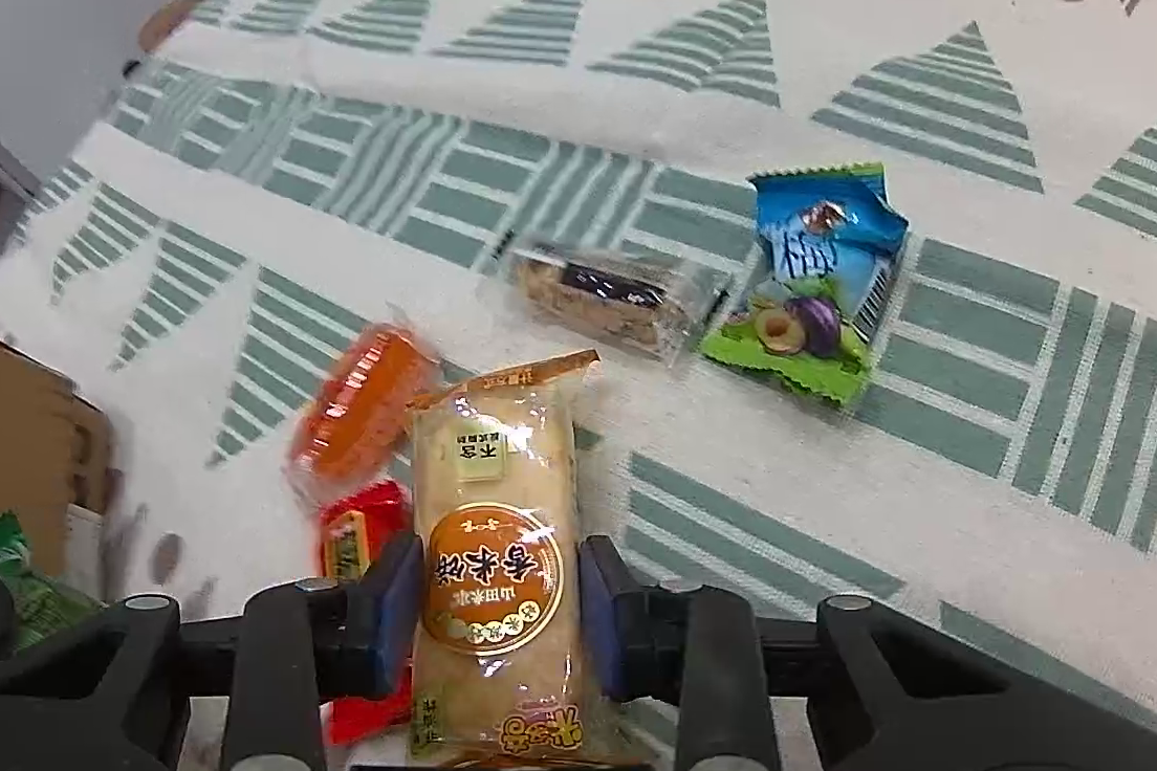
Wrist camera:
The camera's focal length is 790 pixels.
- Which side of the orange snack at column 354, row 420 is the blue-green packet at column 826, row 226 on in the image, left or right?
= right
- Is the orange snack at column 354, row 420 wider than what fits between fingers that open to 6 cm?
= no
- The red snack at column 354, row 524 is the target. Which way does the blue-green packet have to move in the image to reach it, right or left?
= left
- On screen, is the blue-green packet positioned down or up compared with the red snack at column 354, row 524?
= up
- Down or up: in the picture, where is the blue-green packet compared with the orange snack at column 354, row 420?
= up
